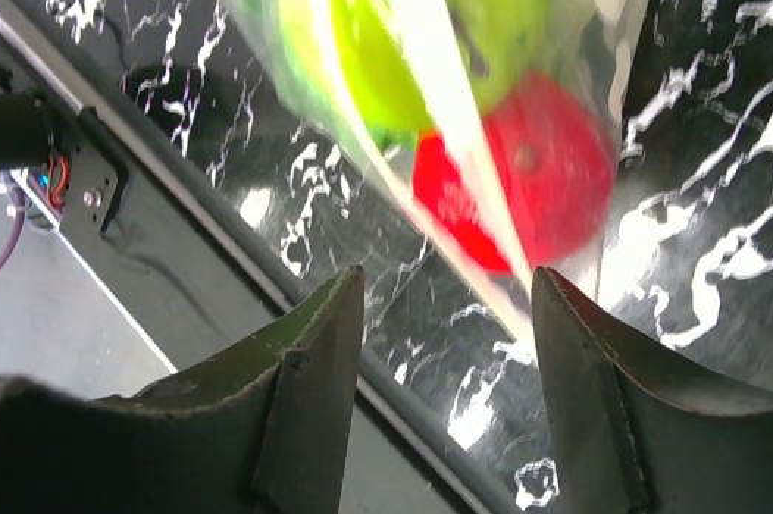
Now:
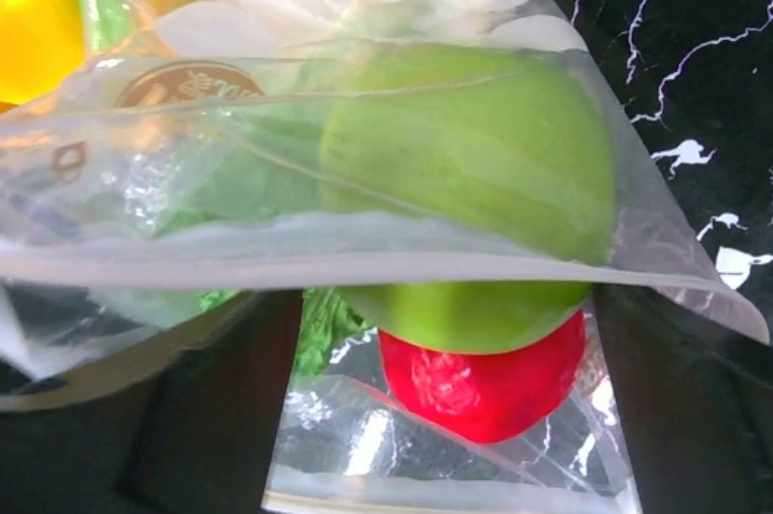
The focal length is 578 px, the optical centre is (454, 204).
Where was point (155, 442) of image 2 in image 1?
on the gripper
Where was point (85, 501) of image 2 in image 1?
on the gripper
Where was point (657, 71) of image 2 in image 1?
out of view
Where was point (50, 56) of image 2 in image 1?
out of view
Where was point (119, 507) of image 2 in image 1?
on the gripper
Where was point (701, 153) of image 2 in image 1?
out of view
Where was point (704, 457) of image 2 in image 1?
on the gripper
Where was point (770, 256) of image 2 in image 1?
out of view
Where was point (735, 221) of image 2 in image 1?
out of view
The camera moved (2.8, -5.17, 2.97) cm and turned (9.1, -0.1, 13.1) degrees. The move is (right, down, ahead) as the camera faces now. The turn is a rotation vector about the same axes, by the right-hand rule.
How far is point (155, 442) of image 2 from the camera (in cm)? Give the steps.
Same point in image 1: it moves with the camera, so can't triangulate
Estimated depth ≈ 7.5 cm
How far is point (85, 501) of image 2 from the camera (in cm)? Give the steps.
Same point in image 1: it moves with the camera, so can't triangulate
Estimated depth ≈ 6.2 cm
